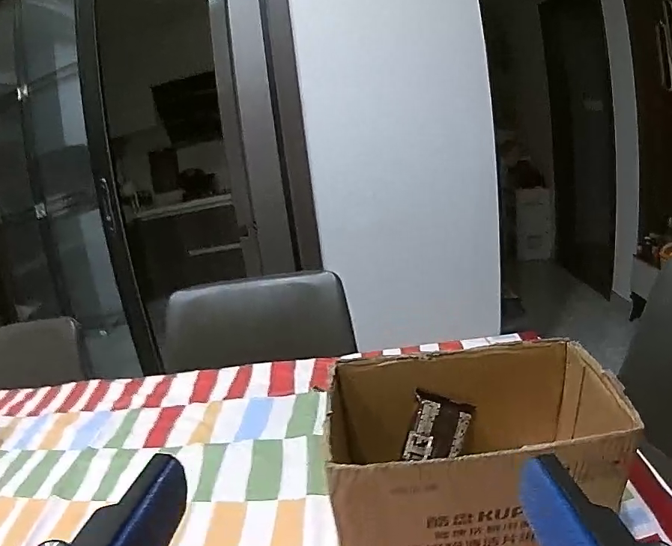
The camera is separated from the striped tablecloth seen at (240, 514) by 42.7 centimeters.
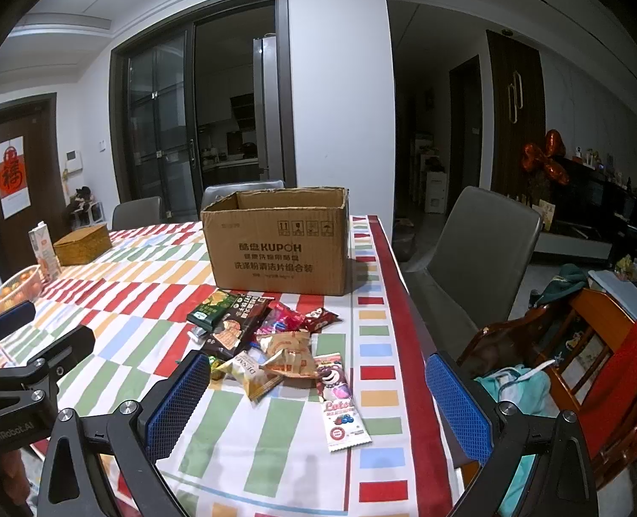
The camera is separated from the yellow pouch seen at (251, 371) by 25.4 centimeters.
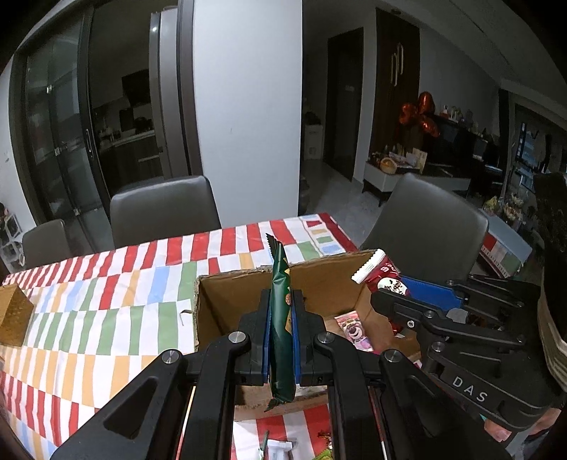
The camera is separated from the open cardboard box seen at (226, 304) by 26.1 centimeters.
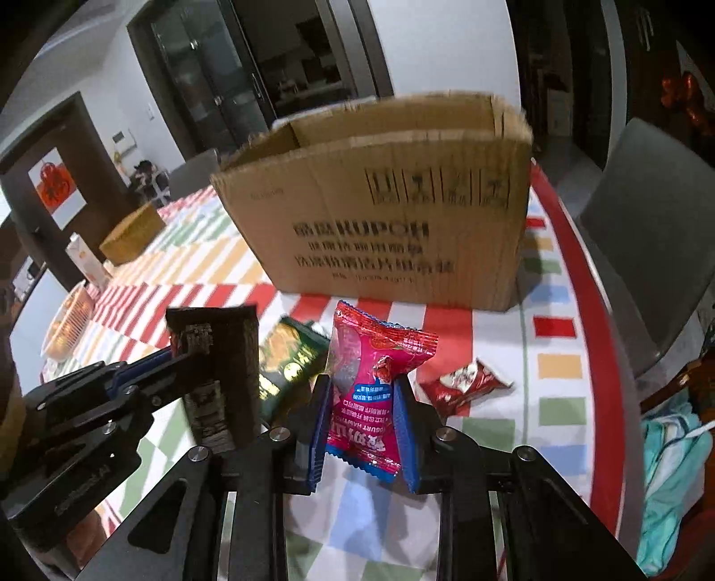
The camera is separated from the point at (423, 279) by 20.6 centimeters.
